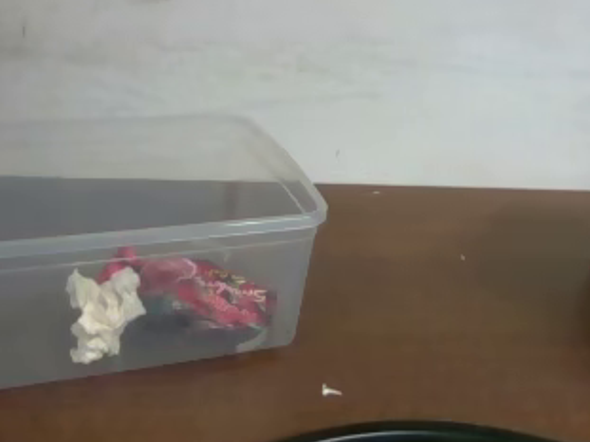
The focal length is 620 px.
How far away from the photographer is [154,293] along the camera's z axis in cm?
32.7

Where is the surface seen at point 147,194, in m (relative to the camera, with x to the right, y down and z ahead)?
(-0.118, -0.021, 0.486)

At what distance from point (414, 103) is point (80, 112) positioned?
0.318 meters

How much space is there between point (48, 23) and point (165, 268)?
12.66 inches

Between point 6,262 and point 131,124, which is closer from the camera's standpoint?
point 6,262

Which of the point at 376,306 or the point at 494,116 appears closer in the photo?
the point at 376,306

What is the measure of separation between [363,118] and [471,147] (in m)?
0.120

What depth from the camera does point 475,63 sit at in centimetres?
60.6

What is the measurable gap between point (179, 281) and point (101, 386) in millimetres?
80

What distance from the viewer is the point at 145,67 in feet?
1.841

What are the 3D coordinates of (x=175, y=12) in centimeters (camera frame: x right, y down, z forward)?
(-10.5, -18.1, 54.4)

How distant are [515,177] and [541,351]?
11.73 inches

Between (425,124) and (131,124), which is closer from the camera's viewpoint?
(131,124)

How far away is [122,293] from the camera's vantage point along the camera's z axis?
12.59 inches

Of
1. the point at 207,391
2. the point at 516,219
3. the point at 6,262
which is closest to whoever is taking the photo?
the point at 6,262

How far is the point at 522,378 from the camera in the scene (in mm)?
383

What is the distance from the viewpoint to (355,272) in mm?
484

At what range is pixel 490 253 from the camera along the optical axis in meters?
0.530

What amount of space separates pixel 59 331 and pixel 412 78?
41.7cm

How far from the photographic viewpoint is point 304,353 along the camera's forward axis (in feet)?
1.271

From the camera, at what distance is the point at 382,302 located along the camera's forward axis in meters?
0.448

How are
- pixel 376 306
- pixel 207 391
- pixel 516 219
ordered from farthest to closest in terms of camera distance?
1. pixel 516 219
2. pixel 376 306
3. pixel 207 391

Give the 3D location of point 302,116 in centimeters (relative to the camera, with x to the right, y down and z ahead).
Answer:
(0.6, -10.0, 60.5)
